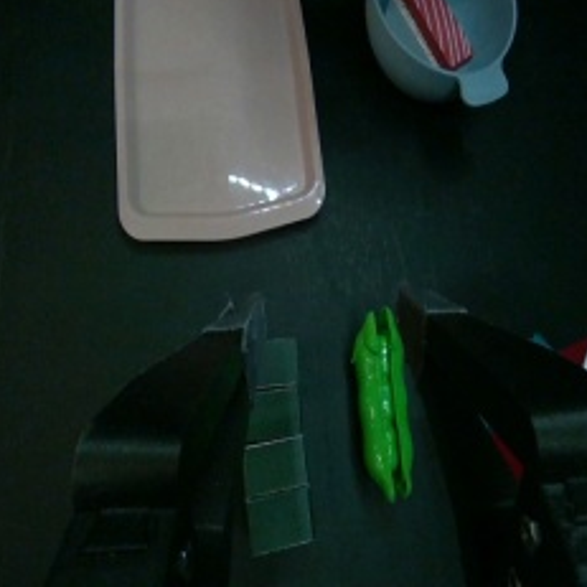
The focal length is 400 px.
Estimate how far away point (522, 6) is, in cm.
36.7
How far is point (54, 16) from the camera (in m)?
0.288
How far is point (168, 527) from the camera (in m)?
0.069
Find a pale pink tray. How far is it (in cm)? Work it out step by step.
Pixel: (219, 138)
Opposite edges: (118, 90), (311, 85)
Size in pixels = √((311 − 118)² + (90 − 85)²) = 193 px
Actual size ≈ 13.4 cm
Distance from the camera = focal length × actual size ÷ size in pixels = 400 × 13.4 ÷ 193 = 27.8 cm
